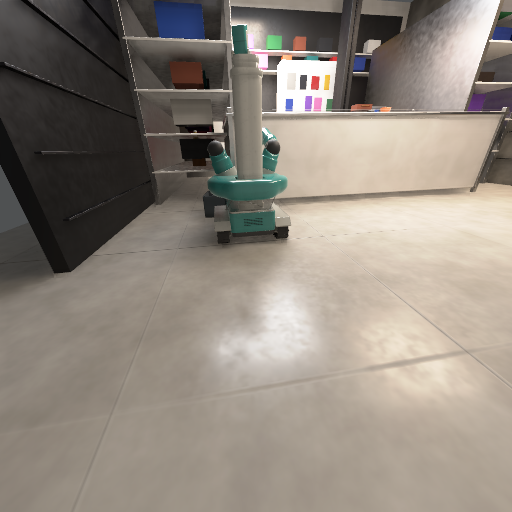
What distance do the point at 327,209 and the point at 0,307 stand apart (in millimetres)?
2323

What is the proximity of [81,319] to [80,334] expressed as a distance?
9.2 centimetres

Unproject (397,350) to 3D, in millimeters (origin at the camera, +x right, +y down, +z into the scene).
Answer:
(435, 290, 672)

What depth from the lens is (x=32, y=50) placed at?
3.443 feet

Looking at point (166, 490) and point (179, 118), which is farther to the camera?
point (179, 118)

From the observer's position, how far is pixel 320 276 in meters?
1.069

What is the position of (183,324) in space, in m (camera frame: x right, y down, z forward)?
(-0.264, 0.249, 0.795)

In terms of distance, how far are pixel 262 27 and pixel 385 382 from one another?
5.983 meters

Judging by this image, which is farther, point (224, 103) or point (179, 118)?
point (224, 103)

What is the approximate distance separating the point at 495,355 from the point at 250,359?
72.6cm

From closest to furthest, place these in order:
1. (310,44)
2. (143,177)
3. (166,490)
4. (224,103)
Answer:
(166,490) < (143,177) < (224,103) < (310,44)

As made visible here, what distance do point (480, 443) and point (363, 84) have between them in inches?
253.59

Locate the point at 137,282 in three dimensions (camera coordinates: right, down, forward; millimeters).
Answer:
(-574, 128, 1059)

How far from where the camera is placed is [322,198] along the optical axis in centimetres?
270.8

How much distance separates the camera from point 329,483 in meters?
0.409

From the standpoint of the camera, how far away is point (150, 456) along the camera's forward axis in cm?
45.2

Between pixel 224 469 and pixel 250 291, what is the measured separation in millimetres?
601

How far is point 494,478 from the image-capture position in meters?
0.410

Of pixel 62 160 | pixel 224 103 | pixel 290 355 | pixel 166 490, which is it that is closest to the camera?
pixel 166 490

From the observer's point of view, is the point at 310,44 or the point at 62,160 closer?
the point at 62,160

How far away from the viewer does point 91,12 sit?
5.363 feet

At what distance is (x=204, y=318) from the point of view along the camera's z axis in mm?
821

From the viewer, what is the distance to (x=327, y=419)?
50.6cm
